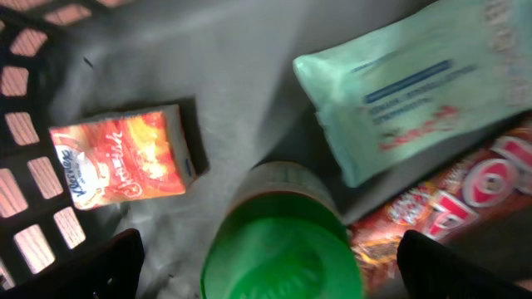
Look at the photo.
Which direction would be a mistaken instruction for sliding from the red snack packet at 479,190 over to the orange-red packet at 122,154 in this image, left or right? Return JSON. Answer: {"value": "right"}
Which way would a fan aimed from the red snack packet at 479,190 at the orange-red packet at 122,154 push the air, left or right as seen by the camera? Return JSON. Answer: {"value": "left"}
